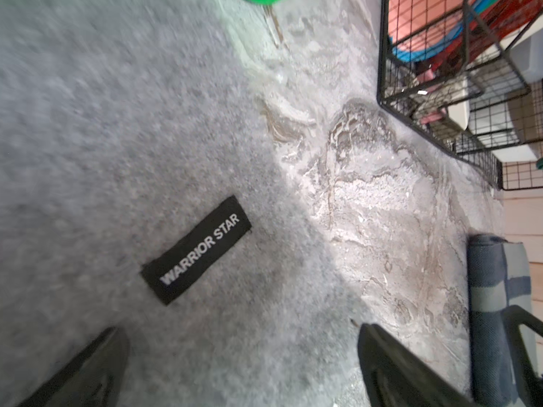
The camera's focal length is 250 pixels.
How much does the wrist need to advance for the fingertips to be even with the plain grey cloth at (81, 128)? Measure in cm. Estimated 5.6 cm.
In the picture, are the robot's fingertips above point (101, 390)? Yes.
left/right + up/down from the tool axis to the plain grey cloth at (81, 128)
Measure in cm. Move 7.7 cm to the left and 6.1 cm up to align with the plain grey cloth at (81, 128).
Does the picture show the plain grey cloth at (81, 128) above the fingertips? Yes.
